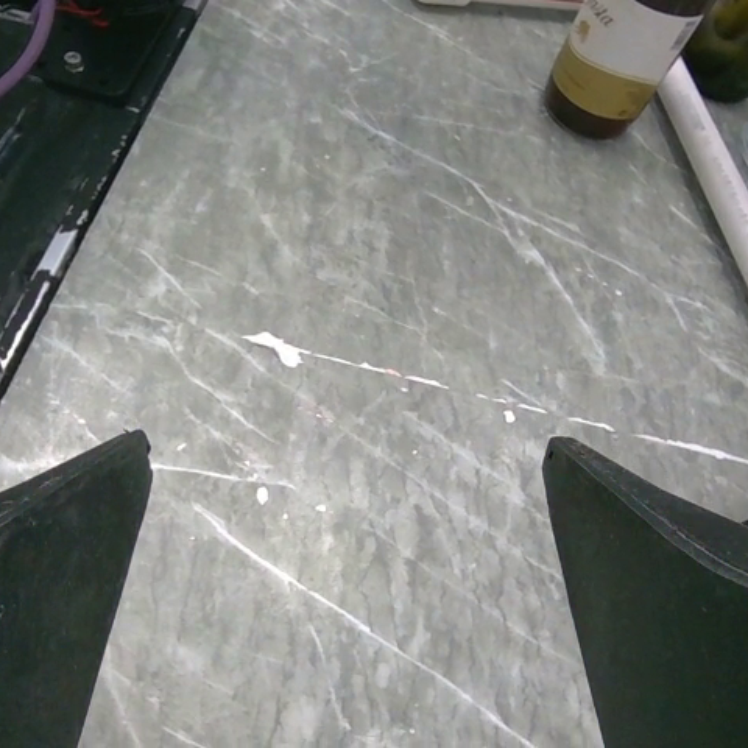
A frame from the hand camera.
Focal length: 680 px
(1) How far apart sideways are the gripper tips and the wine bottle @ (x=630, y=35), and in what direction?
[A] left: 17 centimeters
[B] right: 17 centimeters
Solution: B
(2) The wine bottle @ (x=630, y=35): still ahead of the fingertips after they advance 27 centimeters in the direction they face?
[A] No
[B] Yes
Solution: B
